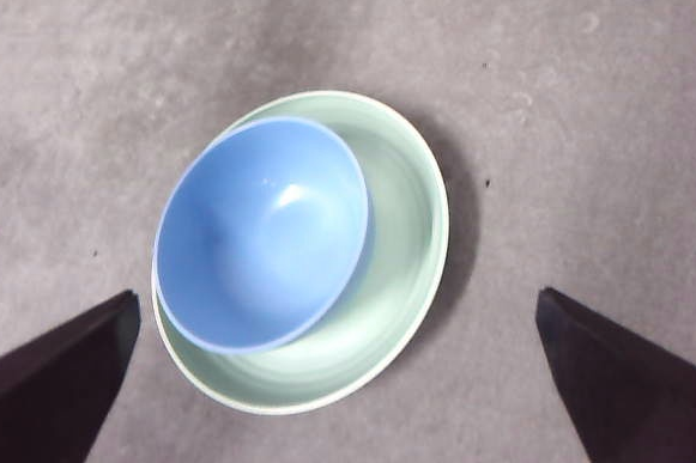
What side-to-side motion aligns the claw with the blue bowl near (260, 238)? Use centimeters. left by 5.2
Project the fingertip-to-blue bowl near (260, 238) vector onto the approach axis: how long is it? Use centimeters. 21.4
From the end effector's own viewpoint, up or down to point at the green plate near (310, 372)? down
